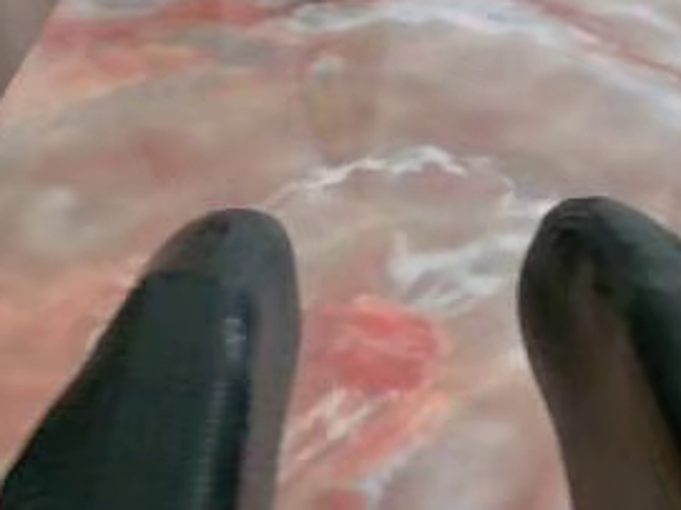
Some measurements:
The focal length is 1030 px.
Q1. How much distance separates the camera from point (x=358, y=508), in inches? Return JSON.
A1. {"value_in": 10.2}

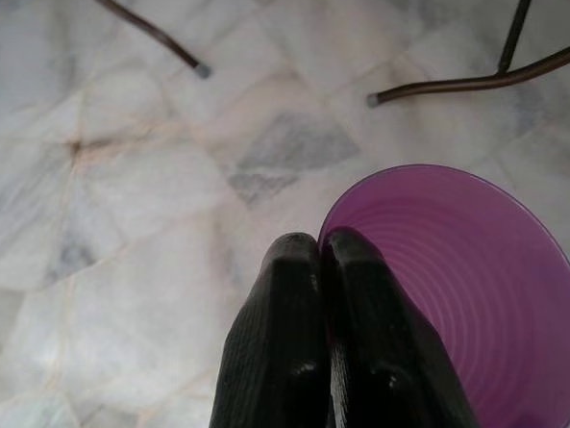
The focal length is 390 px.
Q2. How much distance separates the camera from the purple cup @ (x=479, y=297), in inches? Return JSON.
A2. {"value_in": 5.0}

